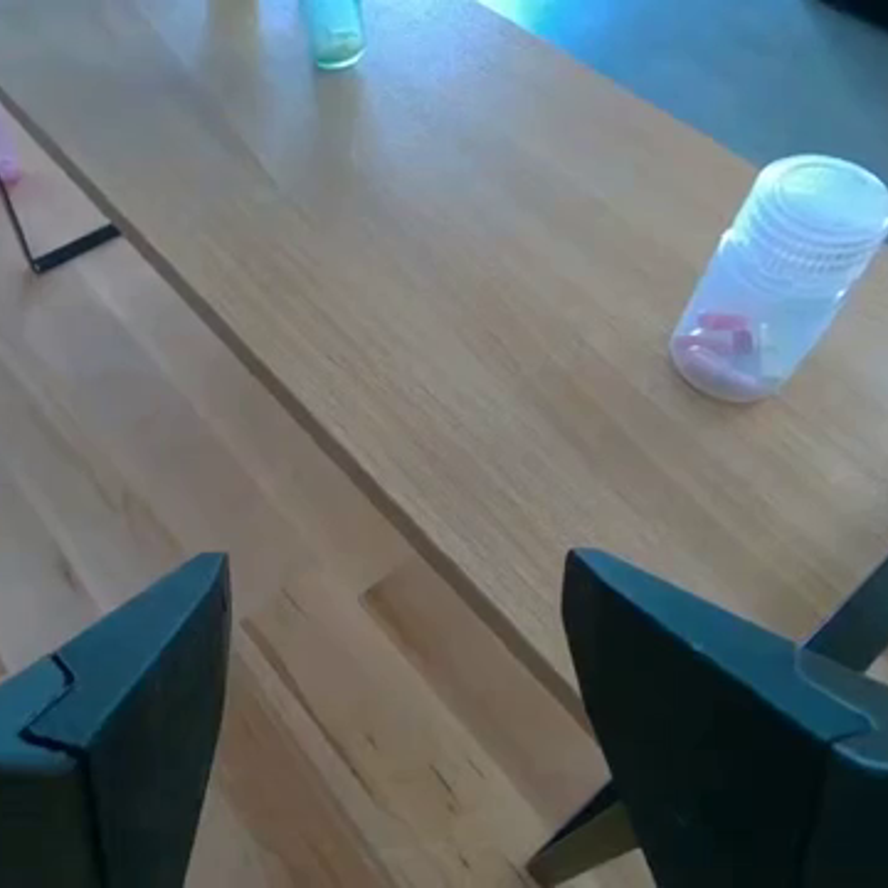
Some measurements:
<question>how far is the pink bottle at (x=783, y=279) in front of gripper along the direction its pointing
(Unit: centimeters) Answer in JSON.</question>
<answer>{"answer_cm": 10.7}</answer>
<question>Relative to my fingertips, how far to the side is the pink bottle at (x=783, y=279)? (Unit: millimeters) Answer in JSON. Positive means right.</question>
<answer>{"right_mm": 101}</answer>
